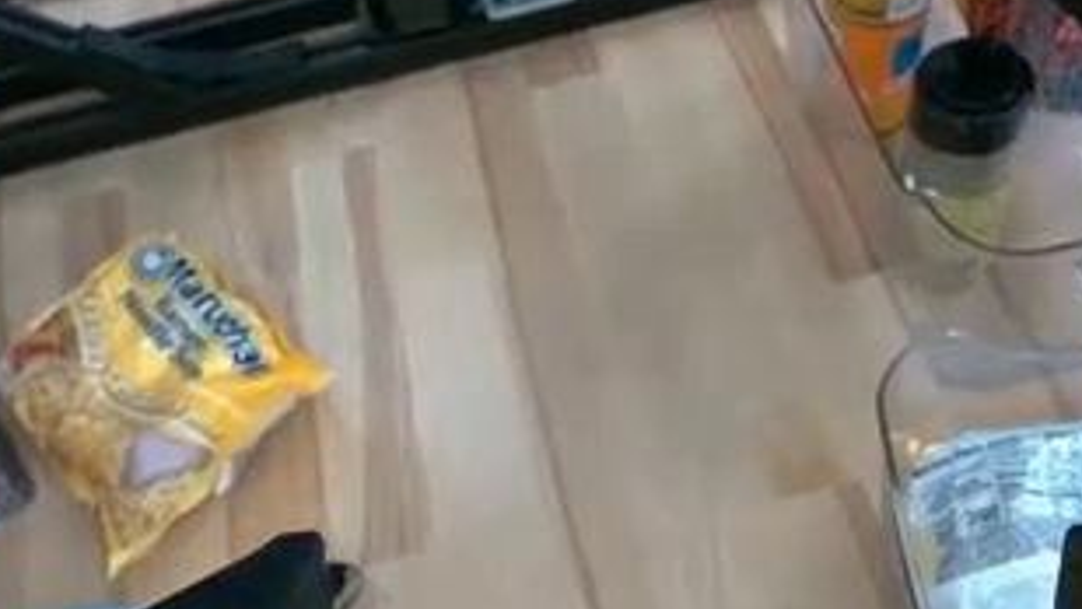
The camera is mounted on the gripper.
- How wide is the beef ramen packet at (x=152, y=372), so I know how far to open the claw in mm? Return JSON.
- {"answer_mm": 106}
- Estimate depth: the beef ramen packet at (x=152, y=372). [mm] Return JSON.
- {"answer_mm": 481}
